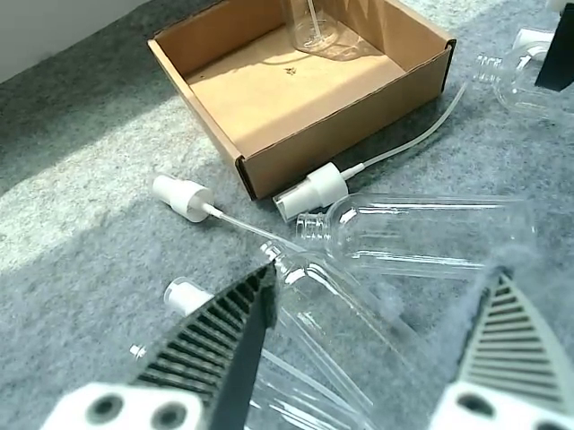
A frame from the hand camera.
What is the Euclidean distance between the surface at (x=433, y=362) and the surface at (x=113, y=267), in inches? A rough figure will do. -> 7 inches
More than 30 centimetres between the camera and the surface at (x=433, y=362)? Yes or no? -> No
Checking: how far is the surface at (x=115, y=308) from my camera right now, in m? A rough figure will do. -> 0.24 metres
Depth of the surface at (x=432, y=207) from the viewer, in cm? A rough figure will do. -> 23 centimetres
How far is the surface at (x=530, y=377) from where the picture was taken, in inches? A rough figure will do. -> 3 inches
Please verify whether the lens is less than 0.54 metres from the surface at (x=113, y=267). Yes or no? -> Yes
